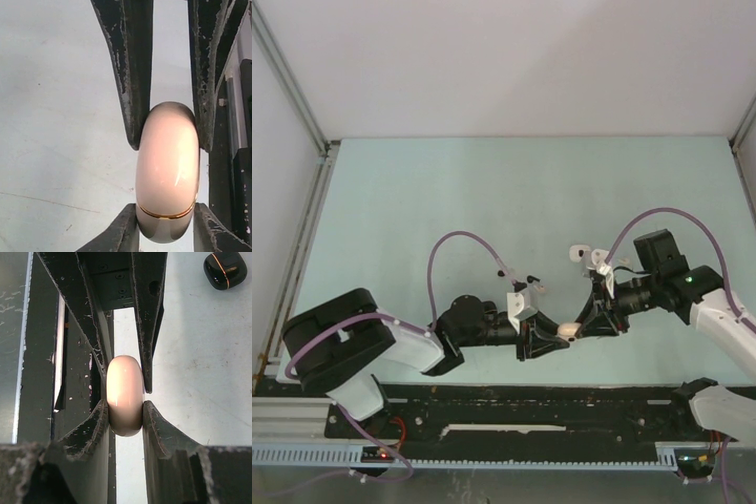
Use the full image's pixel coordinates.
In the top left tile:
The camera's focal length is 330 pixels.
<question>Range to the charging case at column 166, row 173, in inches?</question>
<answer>4.3 inches.</answer>
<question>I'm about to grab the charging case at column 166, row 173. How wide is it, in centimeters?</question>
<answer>2.2 centimeters.</answer>
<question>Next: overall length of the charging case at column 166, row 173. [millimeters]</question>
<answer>54 millimeters.</answer>
